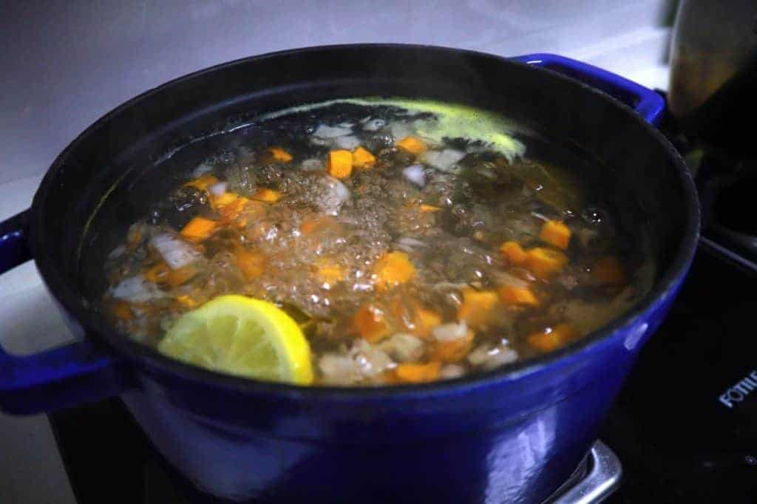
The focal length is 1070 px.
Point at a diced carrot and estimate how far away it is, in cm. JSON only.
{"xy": [553, 338], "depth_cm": 43.3}
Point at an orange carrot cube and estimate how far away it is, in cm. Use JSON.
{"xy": [418, 372], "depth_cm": 41.4}
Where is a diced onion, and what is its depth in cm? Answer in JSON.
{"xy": [136, 290], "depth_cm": 46.4}
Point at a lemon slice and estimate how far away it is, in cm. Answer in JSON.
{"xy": [241, 341], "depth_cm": 40.4}
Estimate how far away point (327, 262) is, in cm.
47.0
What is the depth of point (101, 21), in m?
0.537
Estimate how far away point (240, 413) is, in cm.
35.6
